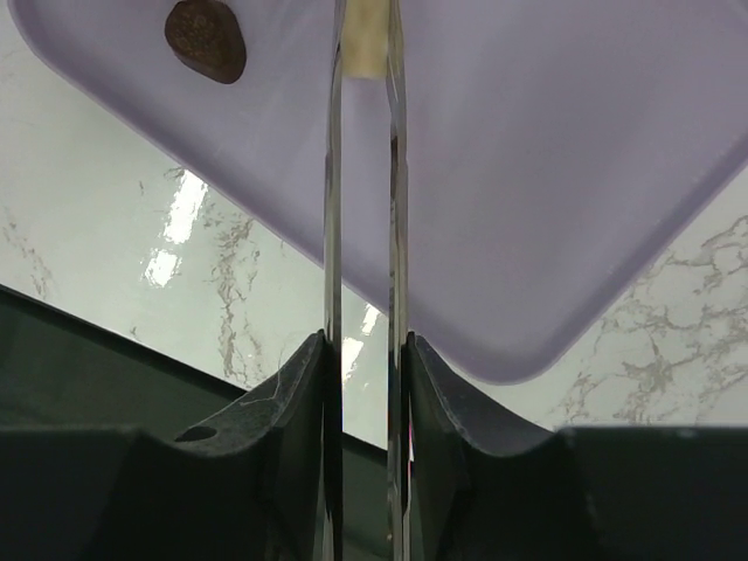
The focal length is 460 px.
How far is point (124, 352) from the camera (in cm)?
24.4
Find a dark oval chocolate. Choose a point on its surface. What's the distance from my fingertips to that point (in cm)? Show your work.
Where the fingertips would meet: at (365, 345), depth ≈ 14.9 cm
Dark oval chocolate: at (201, 29), depth ≈ 18.6 cm
Ahead = object depth - fingertip depth = 18.6 - 14.9 = 3.7 cm
Right of the fingertips ≈ -6.8 cm
Down from the fingertips ≈ -12.4 cm
Distance = √(ahead² + right² + down²) = √(3.7² + (-6.8)² + (-12.4)²) = 14.6 cm
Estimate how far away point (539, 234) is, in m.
0.234
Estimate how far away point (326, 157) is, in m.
0.216
